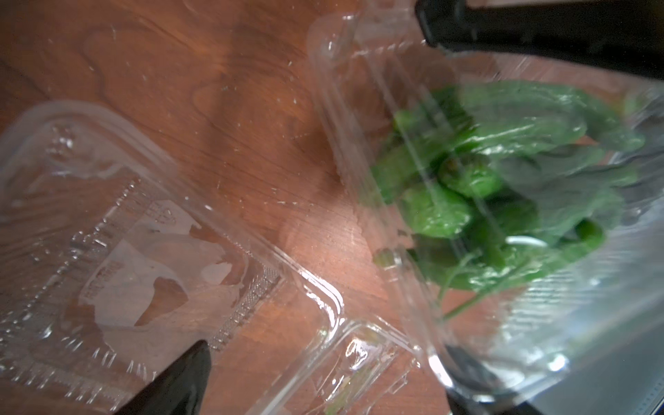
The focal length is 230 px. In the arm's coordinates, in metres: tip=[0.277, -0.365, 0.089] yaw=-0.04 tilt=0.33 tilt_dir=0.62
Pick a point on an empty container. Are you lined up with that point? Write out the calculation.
Empty container: pixel (108, 233)
Spot straight below the gripper: (302, 259)
Error right in the image ≈ -0.105 m
Error up in the image ≈ 0.030 m
Image right, in the arm's axes = (cos(yaw), sin(yaw)) = (cos(-0.04), sin(-0.04)) = (0.999, -0.040)
Image up, in the arm's axes = (-sin(yaw), cos(yaw)) = (0.040, 0.999)
Move = error right * image right + error up * image up = -0.105 * (0.999, -0.040) + 0.030 * (0.040, 0.999) = (-0.104, 0.034) m
Goal = tip + move = (0.277, -0.365) + (-0.104, 0.034) = (0.173, -0.331) m
Distance to move = sqrt((-0.104)^2 + 0.034^2) = 0.109 m
Lined up (within 0.02 m)? 0.109 >= 0.02, so no
